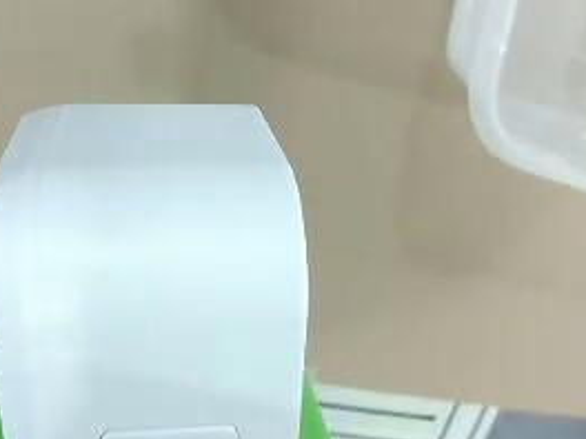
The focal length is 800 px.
Behind the surface at (x=200, y=78), at a greater camera distance, sits the surface at (x=469, y=289), by eight centimetres.
As the crow flies, the surface at (x=200, y=78) to the surface at (x=338, y=315) is seventeen centimetres.
The distance between the lens and the surface at (x=473, y=25) is thirty-six centimetres.
The surface at (x=407, y=280) lies at roughly forty-nine centimetres from the camera.
Seen from the camera, the surface at (x=338, y=315) lies further off than the surface at (x=249, y=395) by about thirty-eight centimetres.
The range from the camera to the surface at (x=283, y=364) is eleven centimetres.
The estimated distance from the surface at (x=249, y=395) to the surface at (x=469, y=289) is forty-one centimetres.
